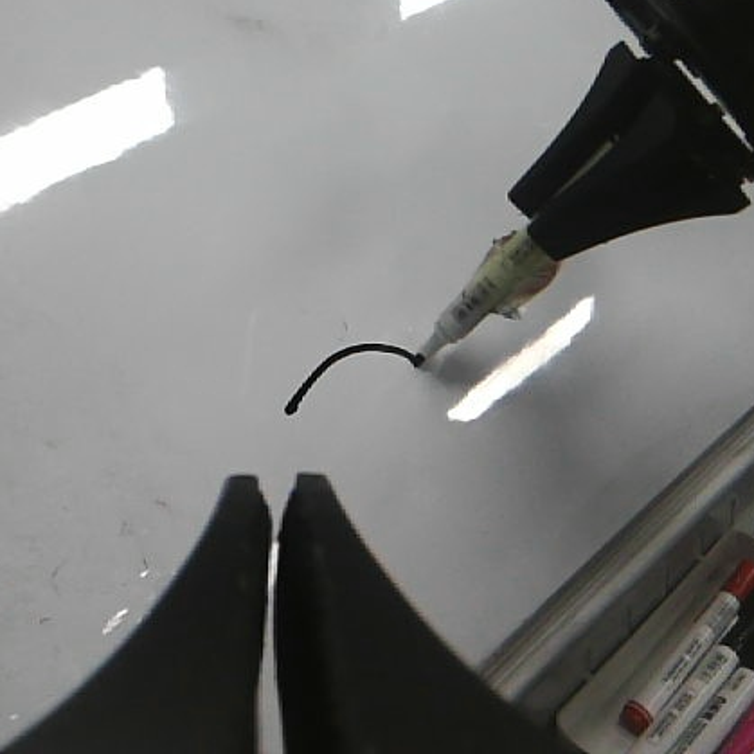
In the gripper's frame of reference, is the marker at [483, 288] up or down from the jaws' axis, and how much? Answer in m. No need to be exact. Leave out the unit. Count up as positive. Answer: -0.06
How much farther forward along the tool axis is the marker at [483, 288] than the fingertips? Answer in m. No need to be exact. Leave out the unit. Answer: 0.24
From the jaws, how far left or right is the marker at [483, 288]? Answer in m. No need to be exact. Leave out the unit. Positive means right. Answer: +0.09
